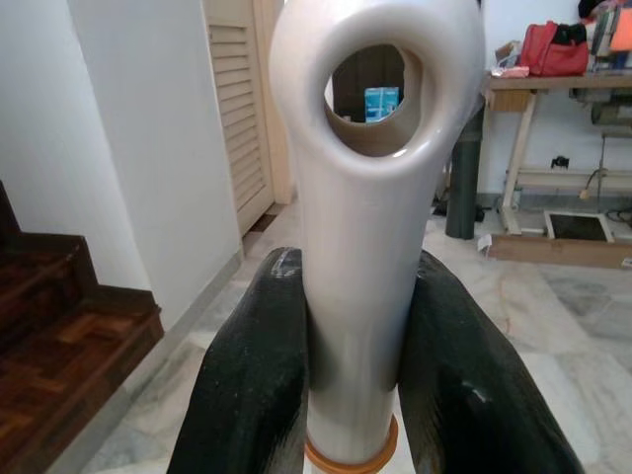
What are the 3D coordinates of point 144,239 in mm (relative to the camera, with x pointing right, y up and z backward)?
(-470, -13, -1075)

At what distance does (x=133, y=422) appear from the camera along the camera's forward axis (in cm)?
100.4

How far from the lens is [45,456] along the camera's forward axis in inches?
32.02

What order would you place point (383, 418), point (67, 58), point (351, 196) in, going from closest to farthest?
point (351, 196) → point (383, 418) → point (67, 58)

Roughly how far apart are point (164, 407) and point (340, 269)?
1.15 m

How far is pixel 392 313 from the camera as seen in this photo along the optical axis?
0.234 ft

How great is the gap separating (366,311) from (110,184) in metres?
1.06

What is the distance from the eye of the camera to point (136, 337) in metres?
1.05

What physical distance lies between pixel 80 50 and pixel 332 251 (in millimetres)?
1030

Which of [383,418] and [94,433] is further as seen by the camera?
[94,433]

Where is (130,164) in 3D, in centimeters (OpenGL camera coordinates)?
(-47.8, 17.8, -101.3)

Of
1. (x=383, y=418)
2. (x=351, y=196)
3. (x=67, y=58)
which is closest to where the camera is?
(x=351, y=196)

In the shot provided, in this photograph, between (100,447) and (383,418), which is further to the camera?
(100,447)

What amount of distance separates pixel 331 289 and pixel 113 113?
105.4 centimetres

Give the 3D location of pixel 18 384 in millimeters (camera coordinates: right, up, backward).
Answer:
(-672, -336, -892)

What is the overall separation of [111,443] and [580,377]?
1.21 meters

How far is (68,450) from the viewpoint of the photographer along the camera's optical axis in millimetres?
861

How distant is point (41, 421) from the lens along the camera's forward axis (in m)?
0.82

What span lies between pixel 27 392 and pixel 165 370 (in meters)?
0.34

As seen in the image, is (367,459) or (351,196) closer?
(351,196)

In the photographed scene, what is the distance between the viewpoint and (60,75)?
88.8 cm

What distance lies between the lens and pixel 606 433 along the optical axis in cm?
93.1

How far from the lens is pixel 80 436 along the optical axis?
2.913ft
